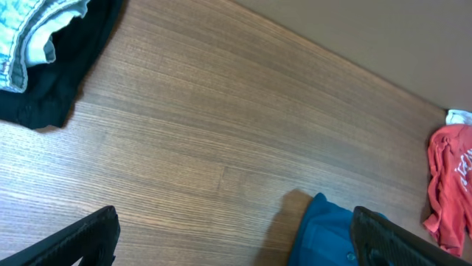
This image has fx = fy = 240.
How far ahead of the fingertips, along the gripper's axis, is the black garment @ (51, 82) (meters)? About 0.192 meters.
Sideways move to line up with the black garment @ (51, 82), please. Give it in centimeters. Left: 20.6 centimeters.
